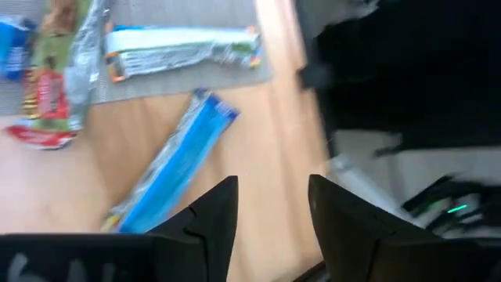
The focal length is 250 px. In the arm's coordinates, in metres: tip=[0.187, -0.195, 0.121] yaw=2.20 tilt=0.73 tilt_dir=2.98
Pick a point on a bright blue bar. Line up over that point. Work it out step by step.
Bright blue bar: at (173, 169)
Where the gripper would land: (189, 183)
Offset right in the picture ≈ -0.014 m
Offset up in the picture ≈ 0.010 m
Picture right, in the arm's axes = (cos(yaw), sin(yaw)) = (cos(2.20), sin(2.20)) = (-0.589, 0.808)
Picture up, in the arm's axes = (-sin(yaw), cos(yaw)) = (-0.808, -0.589)
Move = offset right * picture right + offset up * picture up = -0.014 * (-0.589, 0.808) + 0.010 * (-0.808, -0.589) = (0.000, -0.017) m
New position = tip + move = (0.187, -0.195) + (0.000, -0.017) = (0.187, -0.212) m
Length of the move = sqrt(0.000^2 + (-0.017)^2) = 0.017 m
Lined up before moving (within 0.02 m)? 0.017 < 0.02, so yes
